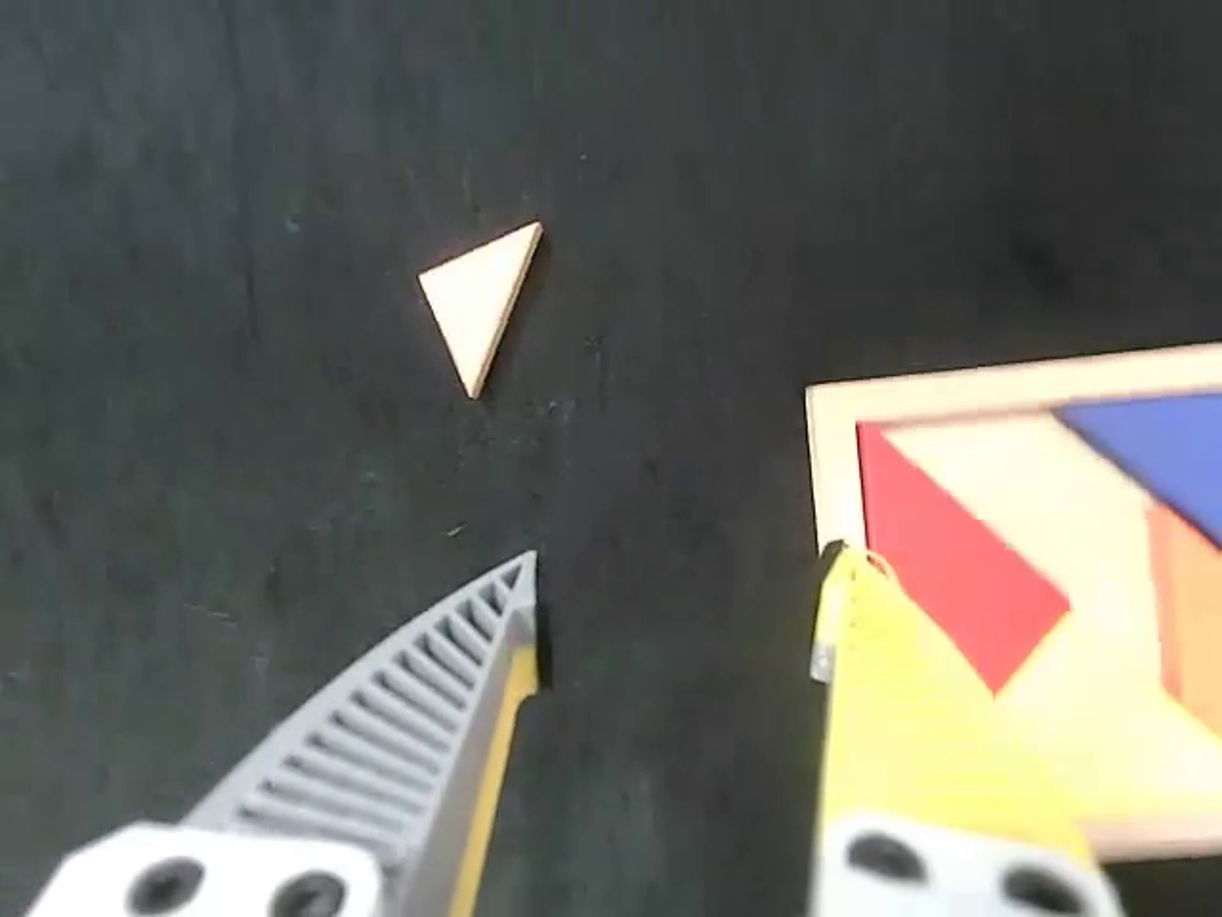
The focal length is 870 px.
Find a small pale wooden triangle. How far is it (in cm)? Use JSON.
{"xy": [480, 304], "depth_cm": 22.7}
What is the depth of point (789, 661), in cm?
22.2
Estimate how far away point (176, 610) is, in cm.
23.0
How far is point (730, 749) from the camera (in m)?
0.22
